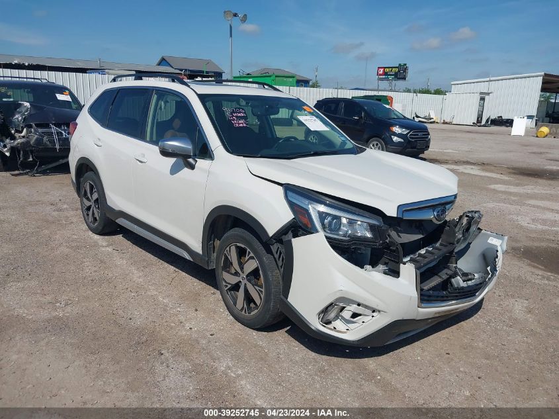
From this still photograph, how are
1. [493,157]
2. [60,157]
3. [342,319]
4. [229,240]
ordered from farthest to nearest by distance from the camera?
[493,157], [60,157], [229,240], [342,319]

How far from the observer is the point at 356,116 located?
46.4 feet

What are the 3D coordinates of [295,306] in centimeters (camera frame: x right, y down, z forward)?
(11, 65, 299)

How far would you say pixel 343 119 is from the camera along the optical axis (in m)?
14.4

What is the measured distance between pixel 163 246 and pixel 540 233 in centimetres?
531

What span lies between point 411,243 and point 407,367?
0.88 meters

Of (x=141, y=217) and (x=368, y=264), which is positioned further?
(x=141, y=217)

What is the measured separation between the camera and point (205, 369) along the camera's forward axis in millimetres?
3080

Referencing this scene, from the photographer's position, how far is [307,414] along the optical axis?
268 centimetres

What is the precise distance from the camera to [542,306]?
418 centimetres

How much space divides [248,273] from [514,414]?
197 cm

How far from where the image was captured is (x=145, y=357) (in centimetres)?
319

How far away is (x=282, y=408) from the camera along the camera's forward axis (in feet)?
8.95

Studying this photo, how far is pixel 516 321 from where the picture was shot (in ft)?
12.8

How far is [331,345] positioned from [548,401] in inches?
57.6

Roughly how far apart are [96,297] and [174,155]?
1.54 meters

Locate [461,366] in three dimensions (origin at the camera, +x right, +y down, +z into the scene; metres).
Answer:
(1.31, 1.13, 3.21)

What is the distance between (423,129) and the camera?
1348 centimetres

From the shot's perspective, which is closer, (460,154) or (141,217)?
(141,217)

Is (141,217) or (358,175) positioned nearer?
(358,175)

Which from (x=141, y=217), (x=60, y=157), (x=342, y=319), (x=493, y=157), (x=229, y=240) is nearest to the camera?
(x=342, y=319)

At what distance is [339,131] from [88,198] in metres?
3.21

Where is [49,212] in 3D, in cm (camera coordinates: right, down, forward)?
(-350, 4, 678)
